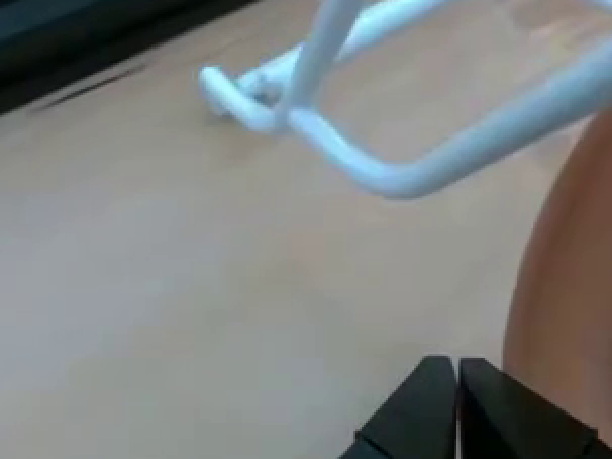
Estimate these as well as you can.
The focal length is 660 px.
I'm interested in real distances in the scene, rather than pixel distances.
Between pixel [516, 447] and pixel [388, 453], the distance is 1.4cm.
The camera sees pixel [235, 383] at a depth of 12.9cm.
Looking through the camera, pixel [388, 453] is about 6.8cm away.
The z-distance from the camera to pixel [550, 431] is 7.1cm.
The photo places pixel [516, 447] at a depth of 6.8cm.
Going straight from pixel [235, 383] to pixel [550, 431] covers 7.2cm.
